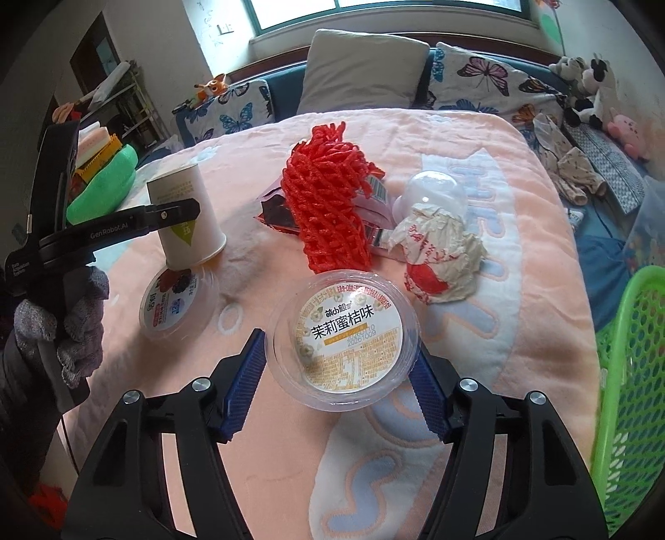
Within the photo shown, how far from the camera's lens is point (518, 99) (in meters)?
0.62

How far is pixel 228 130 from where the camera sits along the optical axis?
3.588 feet

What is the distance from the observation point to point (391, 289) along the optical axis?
4.61 inches

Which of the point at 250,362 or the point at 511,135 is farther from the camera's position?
the point at 511,135

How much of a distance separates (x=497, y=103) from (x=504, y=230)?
888 millimetres

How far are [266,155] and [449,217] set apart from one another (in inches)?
12.25

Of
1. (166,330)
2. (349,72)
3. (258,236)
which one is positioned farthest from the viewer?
(349,72)

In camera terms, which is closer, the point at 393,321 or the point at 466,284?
the point at 393,321

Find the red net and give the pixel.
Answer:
(328, 208)

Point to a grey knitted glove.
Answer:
[69, 328]

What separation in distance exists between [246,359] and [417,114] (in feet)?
1.35

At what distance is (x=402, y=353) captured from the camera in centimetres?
10.0

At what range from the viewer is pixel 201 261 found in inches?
8.19

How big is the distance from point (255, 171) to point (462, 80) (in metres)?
0.90

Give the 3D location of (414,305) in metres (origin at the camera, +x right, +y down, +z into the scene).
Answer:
(0.053, 0.025, 0.163)

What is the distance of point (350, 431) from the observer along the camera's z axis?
0.12 meters

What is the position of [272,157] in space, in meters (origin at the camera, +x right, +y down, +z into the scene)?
(-0.091, -0.162, 0.345)

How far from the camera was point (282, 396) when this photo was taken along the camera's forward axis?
144 mm

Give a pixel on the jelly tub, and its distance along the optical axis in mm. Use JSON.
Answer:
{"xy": [344, 339], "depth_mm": 116}

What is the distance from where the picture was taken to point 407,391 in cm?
13.1
